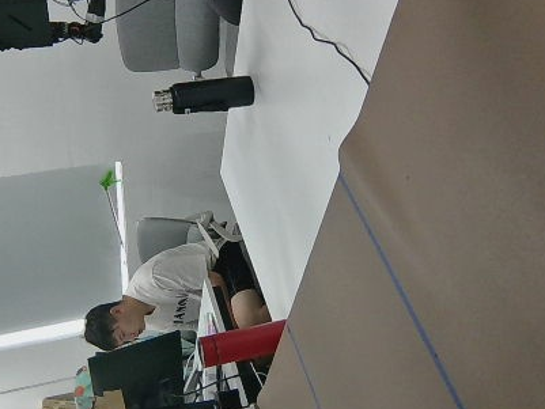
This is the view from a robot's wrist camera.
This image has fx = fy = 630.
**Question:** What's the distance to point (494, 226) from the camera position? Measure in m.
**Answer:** 0.556 metres

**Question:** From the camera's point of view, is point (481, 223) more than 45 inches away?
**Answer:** no

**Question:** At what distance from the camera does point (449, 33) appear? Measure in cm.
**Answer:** 56.5 centimetres

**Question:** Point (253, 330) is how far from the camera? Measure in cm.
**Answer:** 133.5 centimetres

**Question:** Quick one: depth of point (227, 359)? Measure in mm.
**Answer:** 1299 millimetres

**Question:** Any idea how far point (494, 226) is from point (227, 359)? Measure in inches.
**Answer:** 33.4 inches

